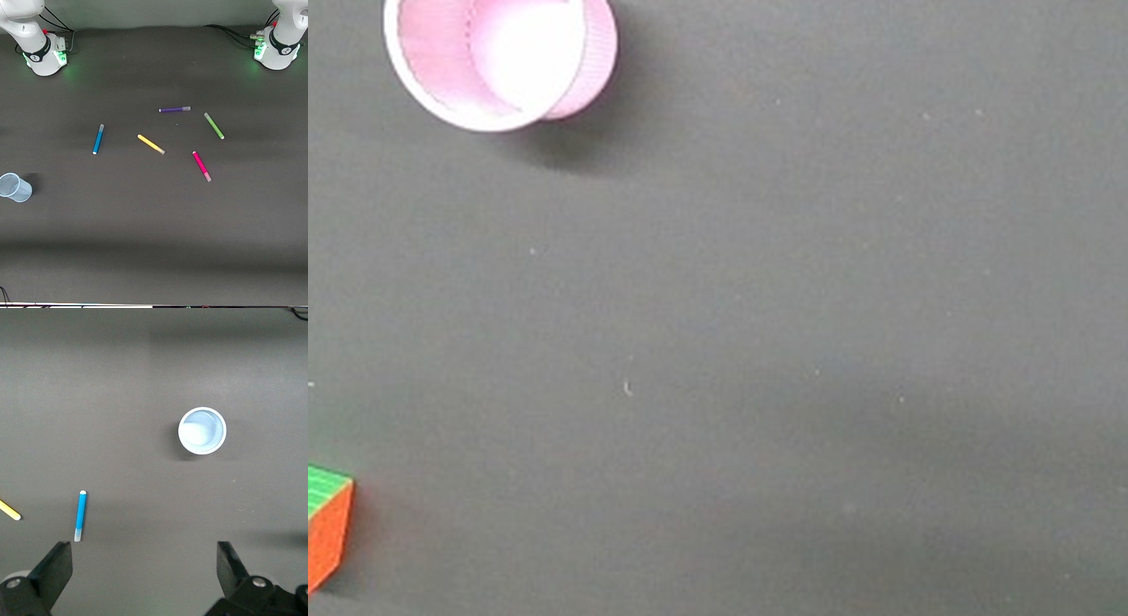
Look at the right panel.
1. Tell me the distance from the viewpoint to the pink cup at pixel x=500, y=27. In metres, please.
Around 0.550 m
2. Depth of the spot at pixel x=1100, y=297 from the viewer, in metres?
Around 0.550 m
3. Checking: how far is the pink cup at pixel x=500, y=27 from the spot at pixel x=844, y=329, in metres?
Around 0.246 m
4. What's the z-distance of the spot at pixel x=341, y=569 from the camera, in metres?
Around 0.630 m
5. Would you say the spot at pixel x=760, y=299 lies more than 0.2 m from where the camera is?
Yes
6. how far away is the spot at pixel x=488, y=333 from the camera in this shot
In metres, please.
Around 0.591 m
7. Quick one: depth of the spot at pixel x=844, y=329, in metres?
Around 0.569 m
